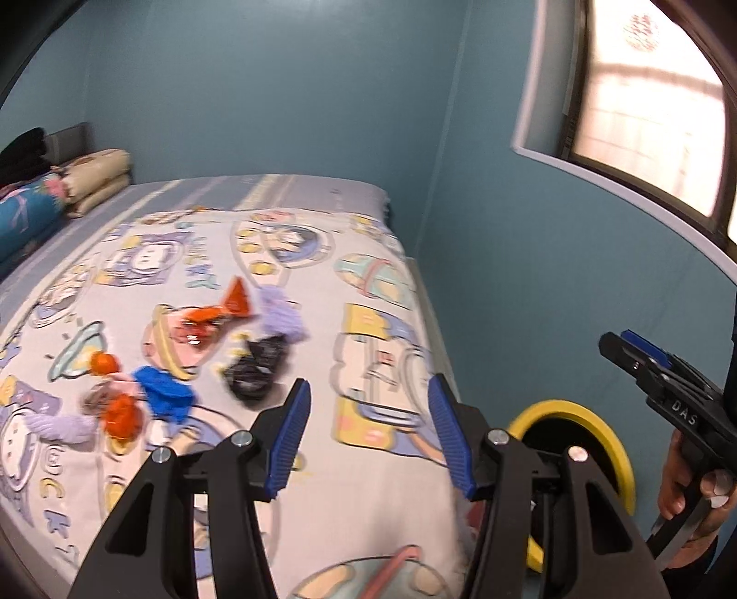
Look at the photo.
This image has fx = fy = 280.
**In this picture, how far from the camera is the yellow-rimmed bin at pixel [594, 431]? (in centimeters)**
32.0 cm.

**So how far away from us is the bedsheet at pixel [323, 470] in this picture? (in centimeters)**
26.7 cm.

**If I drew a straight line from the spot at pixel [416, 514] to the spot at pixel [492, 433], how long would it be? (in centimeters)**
24.7 cm.

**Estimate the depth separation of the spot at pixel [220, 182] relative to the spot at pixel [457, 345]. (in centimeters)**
19.4 cm.

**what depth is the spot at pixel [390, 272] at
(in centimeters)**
63.2 cm.

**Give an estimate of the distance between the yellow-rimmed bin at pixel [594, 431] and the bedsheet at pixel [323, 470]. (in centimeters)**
42.1 cm.

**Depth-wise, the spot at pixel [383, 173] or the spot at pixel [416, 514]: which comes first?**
The spot at pixel [416, 514].

